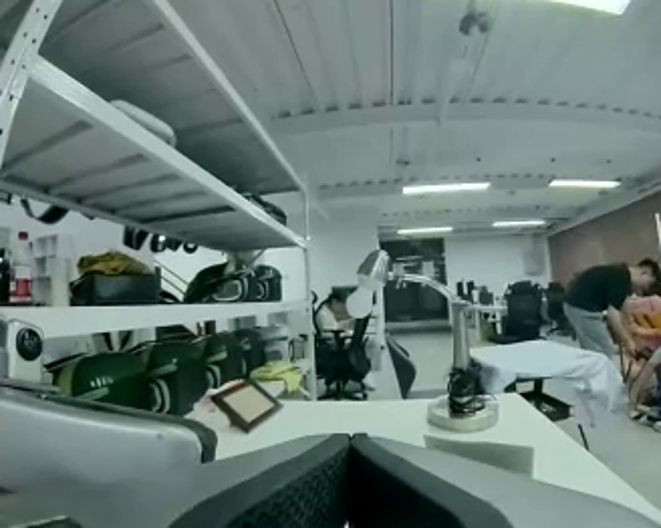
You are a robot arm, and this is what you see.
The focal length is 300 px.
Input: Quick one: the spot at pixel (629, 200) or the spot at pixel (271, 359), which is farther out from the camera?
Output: the spot at pixel (629, 200)
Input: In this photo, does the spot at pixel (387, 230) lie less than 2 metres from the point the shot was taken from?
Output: nope
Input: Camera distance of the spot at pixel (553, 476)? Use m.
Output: around 0.3 metres
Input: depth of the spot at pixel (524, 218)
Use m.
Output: around 4.5 metres
